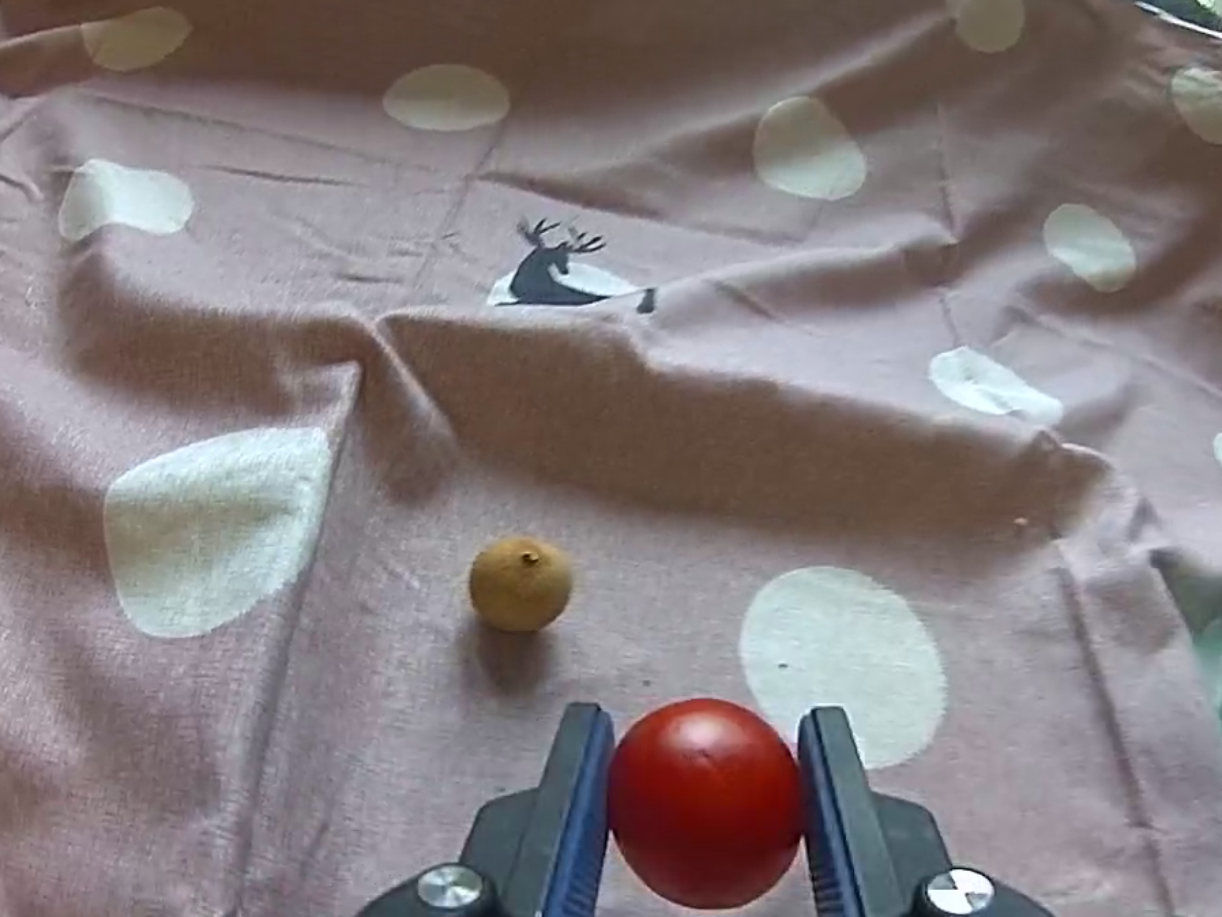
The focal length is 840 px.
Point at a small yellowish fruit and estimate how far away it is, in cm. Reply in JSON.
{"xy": [519, 581], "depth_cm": 20.5}
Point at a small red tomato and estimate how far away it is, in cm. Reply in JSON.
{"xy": [700, 784], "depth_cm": 10.5}
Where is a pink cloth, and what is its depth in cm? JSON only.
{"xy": [988, 334], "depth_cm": 40.5}
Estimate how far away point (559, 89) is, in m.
0.410
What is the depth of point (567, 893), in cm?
8.0
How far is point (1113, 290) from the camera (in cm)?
47.1
